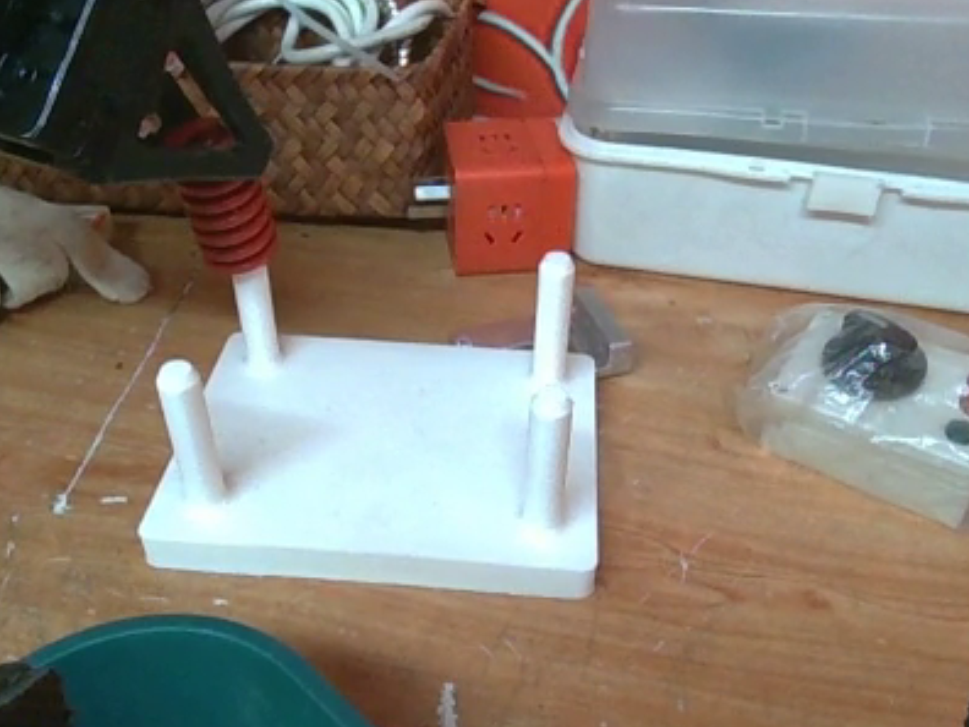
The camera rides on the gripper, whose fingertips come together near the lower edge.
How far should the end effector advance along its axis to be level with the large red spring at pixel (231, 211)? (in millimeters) About 253 millimeters
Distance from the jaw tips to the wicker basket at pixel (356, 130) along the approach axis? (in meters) About 0.402 meters
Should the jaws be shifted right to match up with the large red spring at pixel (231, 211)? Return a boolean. False
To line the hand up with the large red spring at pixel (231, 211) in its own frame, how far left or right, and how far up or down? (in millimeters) Left: 103 millimeters and down: 26 millimeters
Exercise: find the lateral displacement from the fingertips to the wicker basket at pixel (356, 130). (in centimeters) Left: 8.4 centimeters
